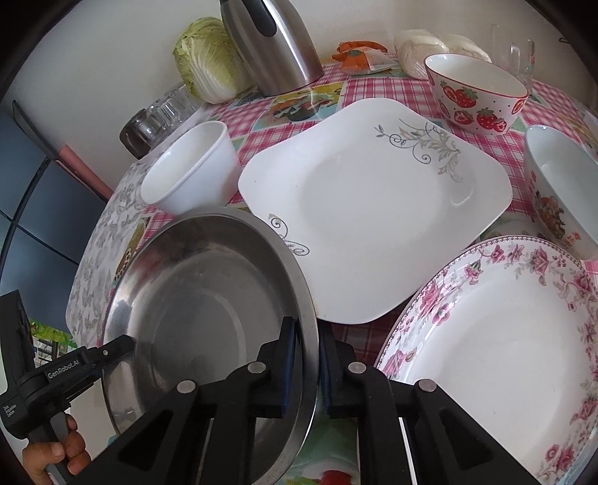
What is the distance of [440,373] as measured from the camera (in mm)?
98

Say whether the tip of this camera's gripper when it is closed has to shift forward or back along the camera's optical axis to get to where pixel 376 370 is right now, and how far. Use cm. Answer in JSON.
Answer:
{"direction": "back", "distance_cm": 5.4}

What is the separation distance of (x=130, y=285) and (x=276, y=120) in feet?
0.886

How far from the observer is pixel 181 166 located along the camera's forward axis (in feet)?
0.781

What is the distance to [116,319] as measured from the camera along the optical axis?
181 mm

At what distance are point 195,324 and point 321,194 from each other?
5.82 inches

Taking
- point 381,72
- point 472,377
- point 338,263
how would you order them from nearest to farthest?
point 472,377, point 338,263, point 381,72

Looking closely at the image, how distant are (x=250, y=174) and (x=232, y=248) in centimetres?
6.4

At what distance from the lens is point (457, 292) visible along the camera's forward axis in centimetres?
10.4

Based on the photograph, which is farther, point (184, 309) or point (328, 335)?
point (184, 309)

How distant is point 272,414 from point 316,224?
0.426 ft

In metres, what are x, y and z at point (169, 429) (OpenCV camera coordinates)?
(-0.038, 0.048, 0.044)

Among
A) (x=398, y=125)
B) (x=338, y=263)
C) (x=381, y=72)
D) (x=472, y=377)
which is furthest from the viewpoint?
(x=381, y=72)

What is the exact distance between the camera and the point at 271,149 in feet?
0.611

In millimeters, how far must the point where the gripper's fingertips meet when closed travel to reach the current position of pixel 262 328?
36

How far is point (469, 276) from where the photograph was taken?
0.102m

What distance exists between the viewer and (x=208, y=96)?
0.356 meters

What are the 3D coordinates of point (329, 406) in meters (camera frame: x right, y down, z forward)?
(0.009, 0.048, 0.066)

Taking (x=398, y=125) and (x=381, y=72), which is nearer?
(x=398, y=125)

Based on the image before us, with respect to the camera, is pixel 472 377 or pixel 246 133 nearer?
pixel 472 377

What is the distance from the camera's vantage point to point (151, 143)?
1.456 ft

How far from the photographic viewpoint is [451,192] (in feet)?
0.439

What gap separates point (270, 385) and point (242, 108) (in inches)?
17.21

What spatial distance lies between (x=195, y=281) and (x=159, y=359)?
0.084 metres

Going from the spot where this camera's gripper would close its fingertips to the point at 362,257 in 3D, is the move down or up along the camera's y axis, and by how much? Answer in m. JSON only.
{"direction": "up", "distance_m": 0.040}

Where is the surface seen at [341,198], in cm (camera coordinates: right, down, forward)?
(2.9, -5.0, 16.9)

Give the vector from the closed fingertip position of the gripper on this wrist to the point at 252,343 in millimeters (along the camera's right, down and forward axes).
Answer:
(-35, 18, 18)
